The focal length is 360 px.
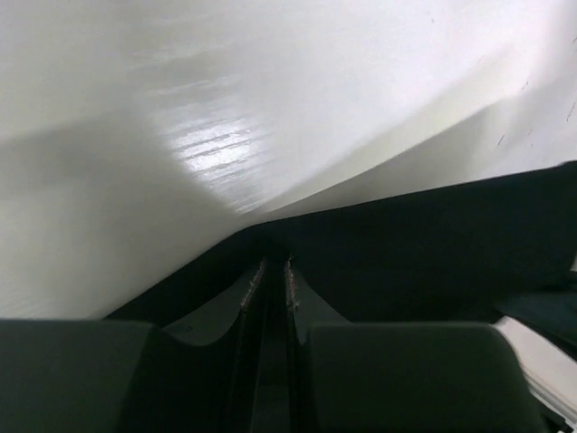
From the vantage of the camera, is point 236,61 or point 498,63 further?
point 498,63

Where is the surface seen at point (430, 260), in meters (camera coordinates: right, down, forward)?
(0.074, 0.023, 0.185)

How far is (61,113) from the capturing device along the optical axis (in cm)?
8.2

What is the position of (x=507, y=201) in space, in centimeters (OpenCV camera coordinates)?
(11.1, -0.8, 17.8)

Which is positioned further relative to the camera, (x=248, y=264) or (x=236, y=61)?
(x=248, y=264)

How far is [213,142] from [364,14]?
0.067m

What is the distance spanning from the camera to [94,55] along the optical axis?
8.1cm

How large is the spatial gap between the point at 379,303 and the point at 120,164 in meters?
0.144

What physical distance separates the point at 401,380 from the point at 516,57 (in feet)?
0.748

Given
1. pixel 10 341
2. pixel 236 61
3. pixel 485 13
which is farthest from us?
pixel 485 13

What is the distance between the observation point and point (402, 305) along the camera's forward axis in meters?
0.195

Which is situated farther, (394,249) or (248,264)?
(394,249)

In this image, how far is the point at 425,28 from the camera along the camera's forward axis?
5.56 inches

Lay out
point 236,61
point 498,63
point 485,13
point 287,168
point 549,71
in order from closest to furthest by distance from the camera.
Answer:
point 236,61
point 287,168
point 485,13
point 498,63
point 549,71

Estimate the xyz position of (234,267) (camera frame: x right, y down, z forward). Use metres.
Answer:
(-0.021, 0.020, 0.138)

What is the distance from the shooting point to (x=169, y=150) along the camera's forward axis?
4.05 inches

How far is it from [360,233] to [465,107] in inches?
3.69

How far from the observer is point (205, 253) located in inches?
5.10

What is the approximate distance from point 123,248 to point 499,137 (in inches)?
9.44

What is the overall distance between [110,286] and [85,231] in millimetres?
23

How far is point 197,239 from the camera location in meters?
0.126

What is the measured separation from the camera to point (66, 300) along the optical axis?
0.351ft

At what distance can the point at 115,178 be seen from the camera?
0.321 feet
